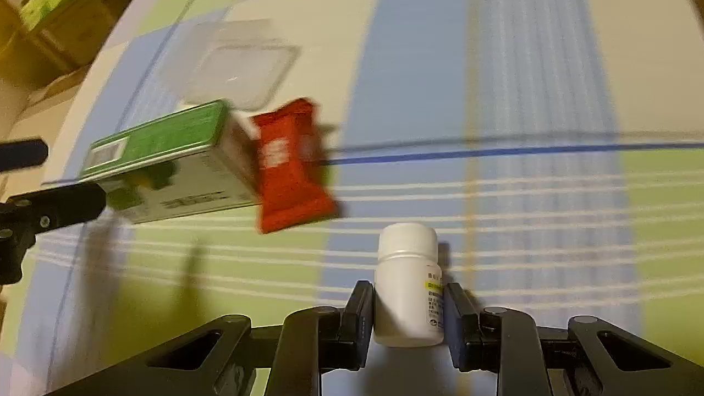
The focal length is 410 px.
<question>Width across the white bottle, please.
Options: 41 mm | 23 mm | 75 mm</question>
<answer>23 mm</answer>
<question>Which object, the red snack packet or the white bottle, has more distance to the camera?
Options: the white bottle | the red snack packet</question>
<answer>the red snack packet</answer>
<question>I'm wondering how far the red snack packet at (293, 197) is from the white bottle at (407, 274).
Options: 62 mm | 123 mm | 87 mm | 174 mm</question>
<answer>87 mm</answer>
